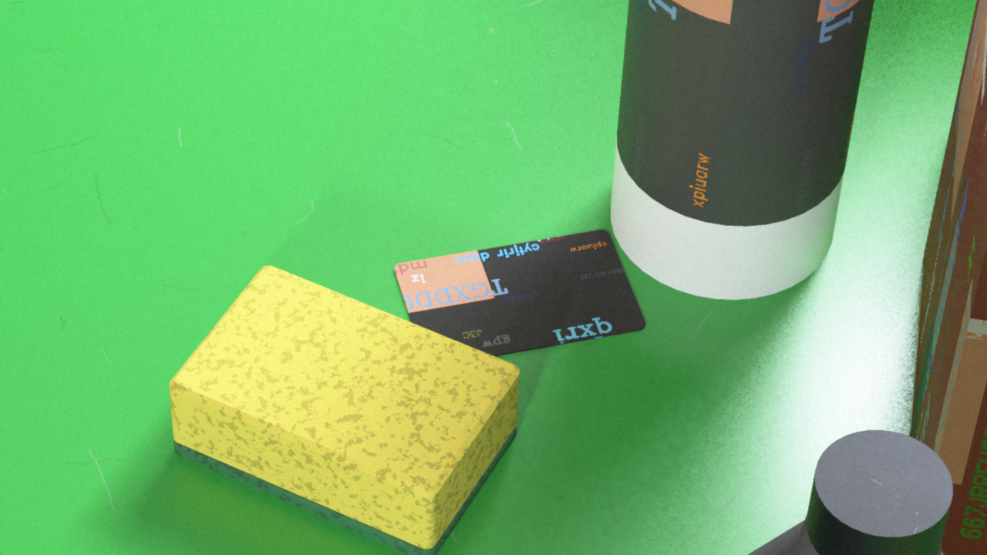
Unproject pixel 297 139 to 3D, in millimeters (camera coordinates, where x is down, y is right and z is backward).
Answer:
(-55, -79, -1122)

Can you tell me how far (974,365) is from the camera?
0.845 meters

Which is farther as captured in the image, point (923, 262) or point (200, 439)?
point (923, 262)

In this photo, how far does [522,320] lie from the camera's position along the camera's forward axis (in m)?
1.058

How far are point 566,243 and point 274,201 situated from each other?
0.116 m

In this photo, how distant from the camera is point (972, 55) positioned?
973 millimetres

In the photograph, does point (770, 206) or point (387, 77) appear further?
point (387, 77)

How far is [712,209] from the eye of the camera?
3.399ft

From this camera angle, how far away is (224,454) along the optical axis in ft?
3.256

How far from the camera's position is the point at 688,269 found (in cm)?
106.2

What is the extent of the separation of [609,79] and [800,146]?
15.4 centimetres

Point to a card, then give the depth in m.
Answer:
[523,294], 1.067 m

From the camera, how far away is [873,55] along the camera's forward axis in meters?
1.169

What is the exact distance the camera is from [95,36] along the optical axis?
1.161m

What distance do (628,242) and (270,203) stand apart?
0.142 metres

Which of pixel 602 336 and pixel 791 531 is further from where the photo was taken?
pixel 602 336

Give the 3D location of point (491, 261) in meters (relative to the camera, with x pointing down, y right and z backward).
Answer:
(-0.006, -0.001, -1.078)

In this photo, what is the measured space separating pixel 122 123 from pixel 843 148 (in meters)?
0.291
